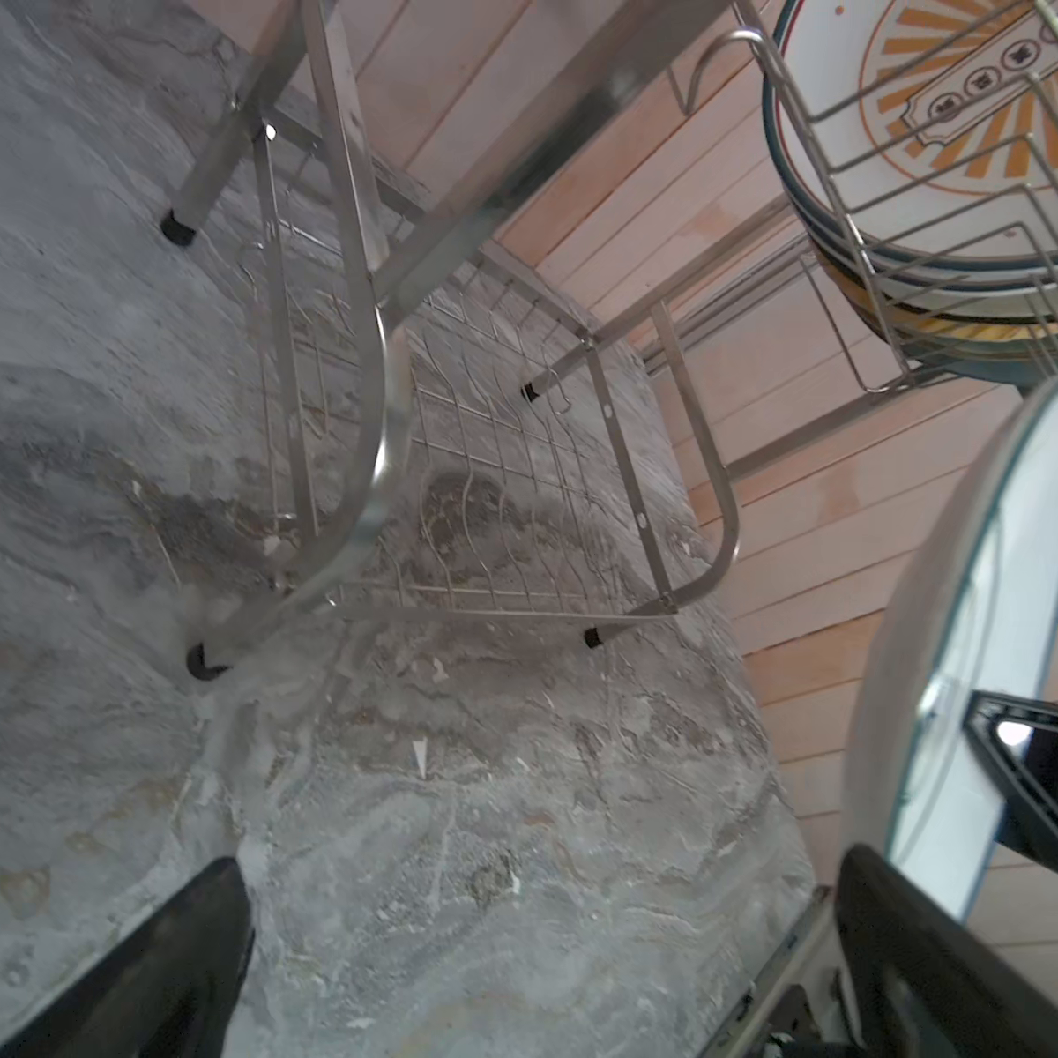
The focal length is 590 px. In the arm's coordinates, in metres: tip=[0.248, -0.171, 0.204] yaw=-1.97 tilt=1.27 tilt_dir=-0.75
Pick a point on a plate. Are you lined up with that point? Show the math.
Plate: pixel (972, 93)
Going straight down, the gripper lands at: (104, 967)
Offset right in the picture ≈ 0.105 m
Offset up in the picture ≈ 0.259 m
Picture right, in the arm's axes = (cos(yaw), sin(yaw)) = (cos(-1.97), sin(-1.97)) = (-0.389, -0.921)
Picture up, in the arm's axes = (-sin(yaw), cos(yaw)) = (0.921, -0.389)
Move = offset right * picture right + offset up * picture up = 0.105 * (-0.389, -0.921) + 0.259 * (0.921, -0.389) = (0.198, -0.197) m
New position = tip + move = (0.248, -0.171) + (0.198, -0.197) = (0.446, -0.368) m
Distance to move = sqrt(0.198^2 + (-0.197)^2) = 0.279 m
Lined up (within 0.02 m)? 0.279 >= 0.02, so no
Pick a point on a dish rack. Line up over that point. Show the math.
Dish rack: pixel (461, 504)
Going straight down, the gripper lands at: (104, 967)
Offset right in the picture ≈ 0.128 m
Offset up in the picture ≈ 0.268 m
Picture right, in the arm's axes = (cos(yaw), sin(yaw)) = (cos(-1.97), sin(-1.97)) = (-0.389, -0.921)
Picture up, in the arm's axes = (-sin(yaw), cos(yaw)) = (0.921, -0.389)
Move = offset right * picture right + offset up * picture up = 0.128 * (-0.389, -0.921) + 0.268 * (0.921, -0.389) = (0.197, -0.222) m
New position = tip + move = (0.248, -0.171) + (0.197, -0.222) = (0.445, -0.393) m
Distance to move = sqrt(0.197^2 + (-0.222)^2) = 0.297 m
Already lined up (within 0.02 m)? 0.297 >= 0.02, so no
